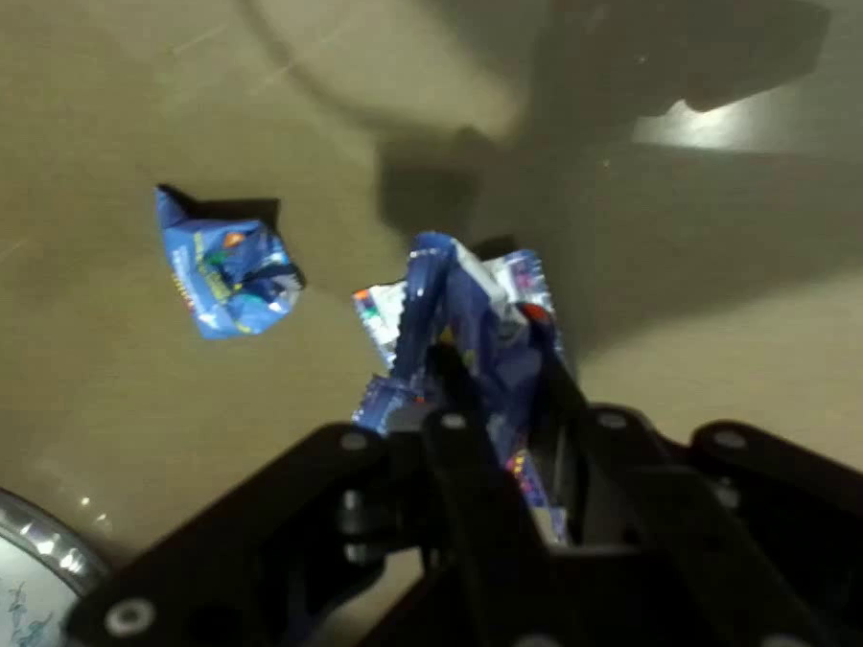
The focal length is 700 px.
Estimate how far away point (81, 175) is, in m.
0.295
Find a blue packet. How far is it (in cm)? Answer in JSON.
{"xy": [235, 271], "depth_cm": 27.8}
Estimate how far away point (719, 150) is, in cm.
20.2
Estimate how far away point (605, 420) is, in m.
0.131
